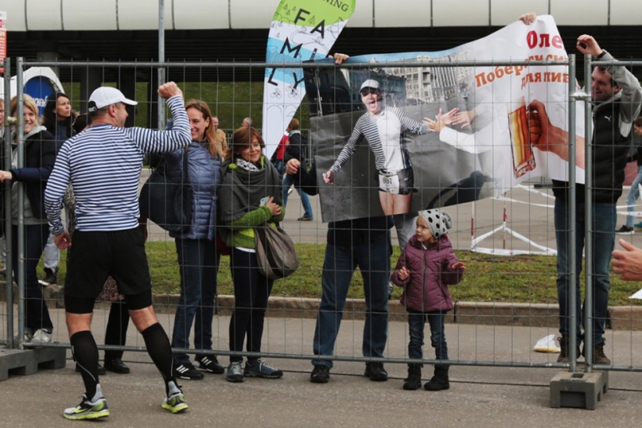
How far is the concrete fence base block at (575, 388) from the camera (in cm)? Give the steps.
Edge pixels: (550, 390), (607, 390)
Real size ≈ 34.3 cm
Size in the image = 607 − 550 = 57 px
Focal length ≈ 2120 px
Depth = focal length × real size / size in the image = 2120 × 34.3 / 57 = 1275.7 cm
